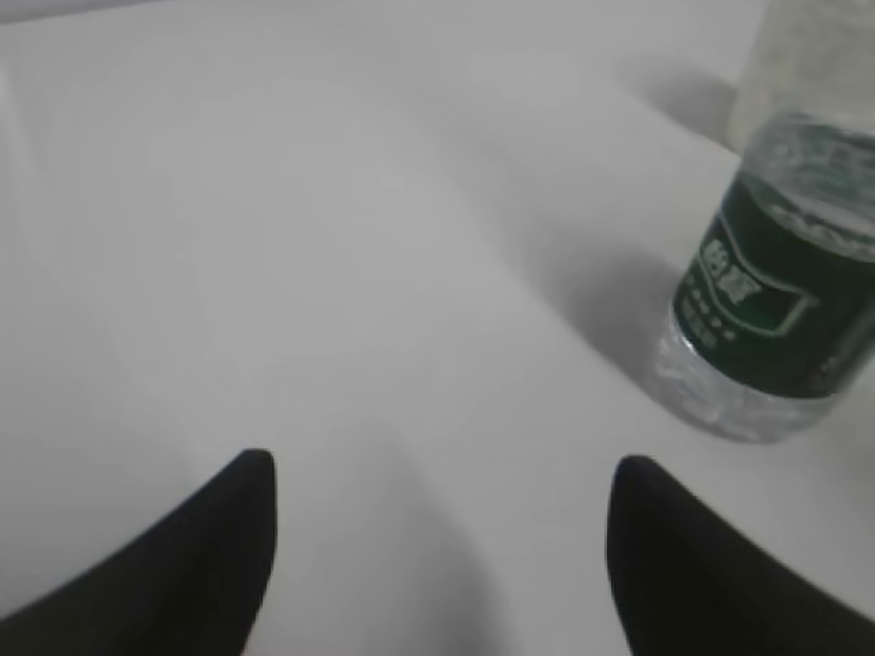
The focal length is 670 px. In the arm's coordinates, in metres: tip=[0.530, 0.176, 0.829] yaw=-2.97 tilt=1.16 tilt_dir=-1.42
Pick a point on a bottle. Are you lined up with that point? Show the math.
Bottle: pixel (779, 301)
Going straight down, the gripper lands at: (434, 637)
Error right in the image ≈ 0.084 m
Error up in the image ≈ 0.064 m
Image right, in the arm's axes = (cos(yaw), sin(yaw)) = (cos(-2.97), sin(-2.97)) = (-0.985, -0.171)
Image up, in the arm's axes = (-sin(yaw), cos(yaw)) = (0.171, -0.985)
Move = error right × image right + error up × image up = 0.084 × (-0.985, -0.171) + 0.064 × (0.171, -0.985) = (-0.072, -0.077) m
Target = tip + move = (0.530, 0.176) + (-0.072, -0.077) = (0.458, 0.099) m
Distance to move = √((-0.072)² + (-0.077)²) = 0.105 m
Lined up (within 0.02 m)? 0.105 ≥ 0.02, so no
